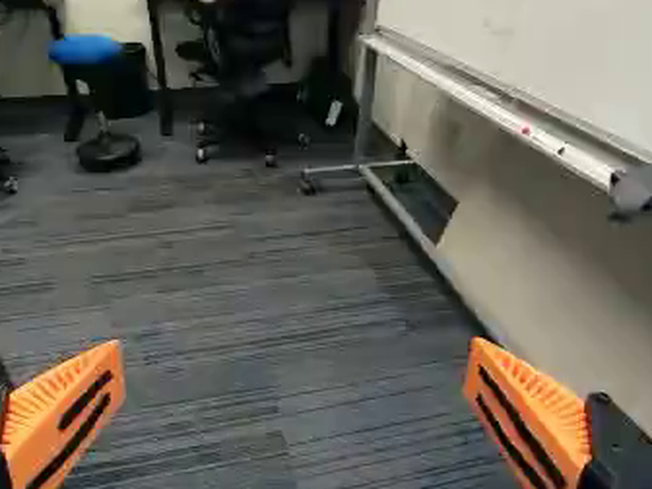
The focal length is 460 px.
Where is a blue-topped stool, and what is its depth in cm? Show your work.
Position in the image: (92, 57)
Edges: (83, 35), (107, 171)
Apparent size = sqrt((107 - 83)^2 + (171 - 35)^2) = 138 px
Actual size ≈ 62.8 cm
Distance = focal length * actual size / apparent size = 460 * 62.8 / 138 = 209.3 cm
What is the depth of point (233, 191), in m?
2.186
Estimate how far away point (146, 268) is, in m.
1.692
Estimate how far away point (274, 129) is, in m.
2.821
